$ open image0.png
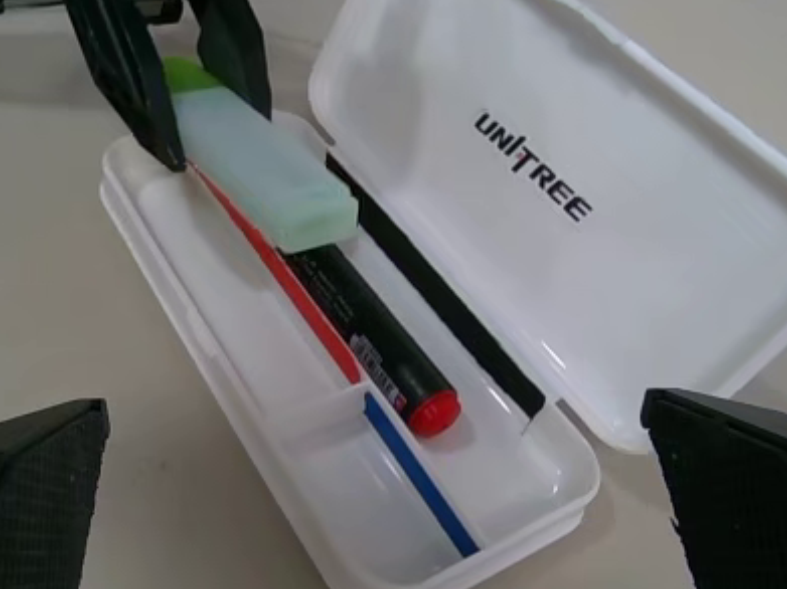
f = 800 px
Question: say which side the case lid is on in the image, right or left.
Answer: right

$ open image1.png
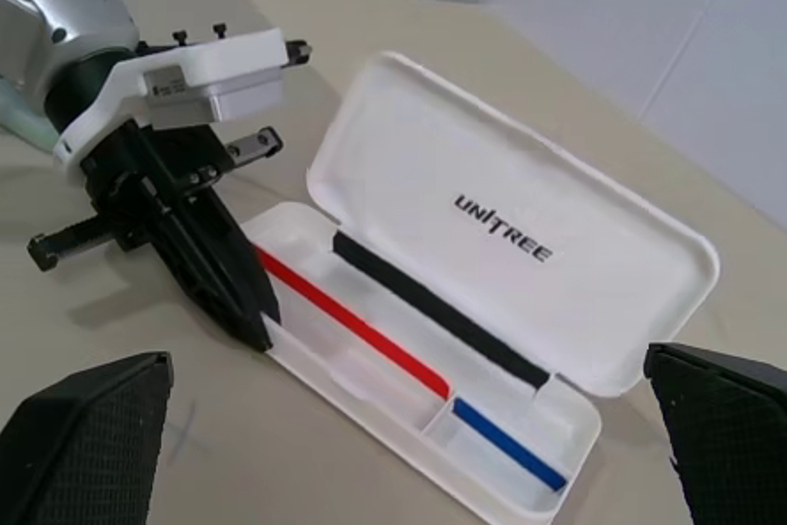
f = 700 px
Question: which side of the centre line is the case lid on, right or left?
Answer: right

